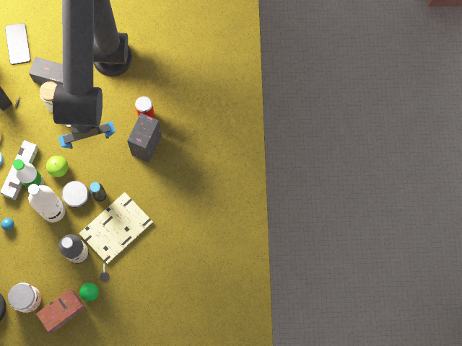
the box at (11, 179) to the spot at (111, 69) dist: 0.48 m
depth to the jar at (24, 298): 2.29 m
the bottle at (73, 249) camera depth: 2.26 m
